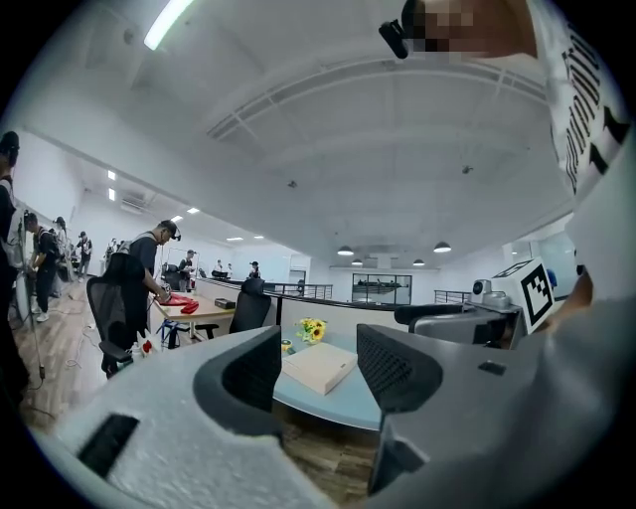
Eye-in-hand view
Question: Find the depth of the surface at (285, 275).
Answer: 18.8ft

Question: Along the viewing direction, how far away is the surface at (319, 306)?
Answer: 4.1ft

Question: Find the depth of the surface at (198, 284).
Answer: 6.5ft

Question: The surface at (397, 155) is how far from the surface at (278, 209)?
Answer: 9.9ft

